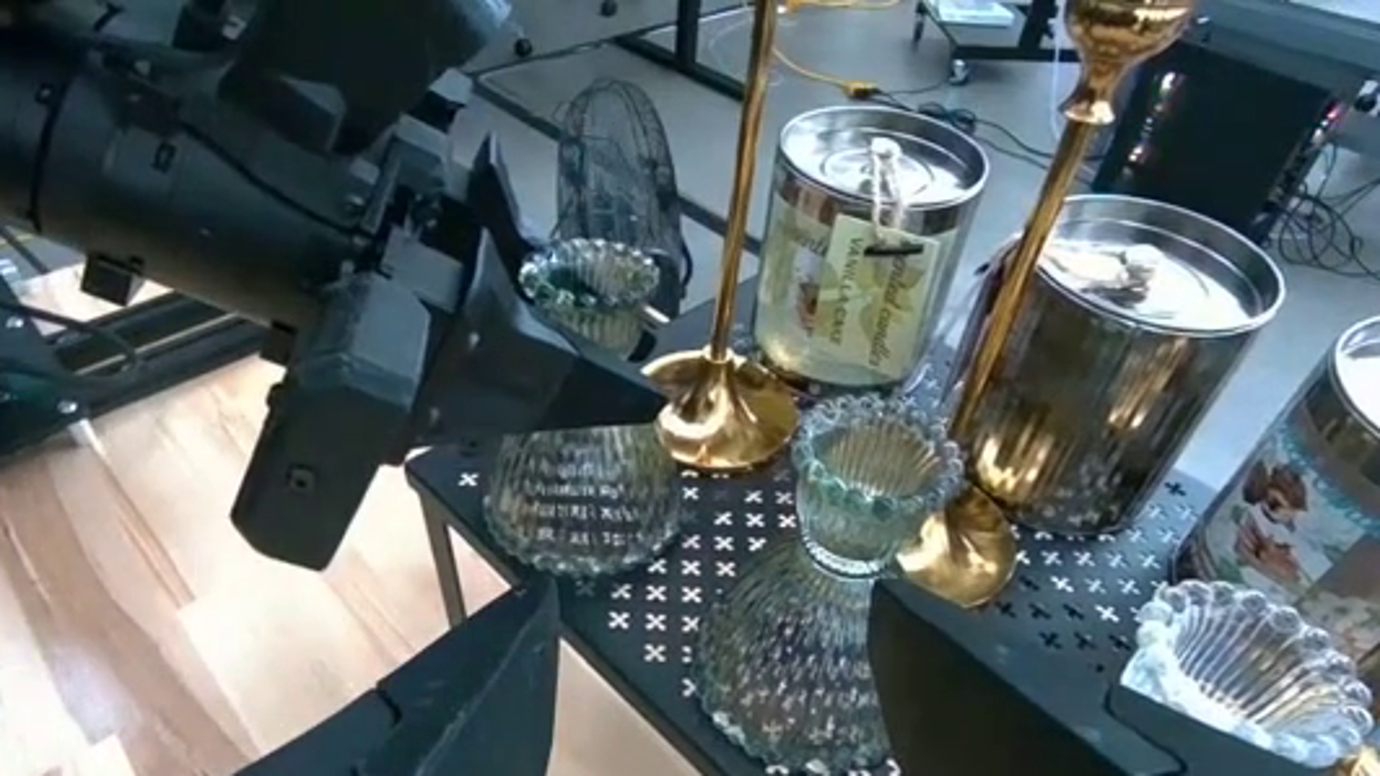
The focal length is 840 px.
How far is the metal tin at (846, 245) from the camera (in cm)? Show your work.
Actual size ≈ 6.9 cm
Edges: (767, 230), (953, 267)
Size in pixels = √((953 - 767)² + (267 - 230)²) = 190 px
Distance = focal length × actual size / size in pixels = 840 × 6.9 / 190 = 30.5 cm
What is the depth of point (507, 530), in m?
0.28
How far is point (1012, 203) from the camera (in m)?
2.67
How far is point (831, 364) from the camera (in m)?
0.32
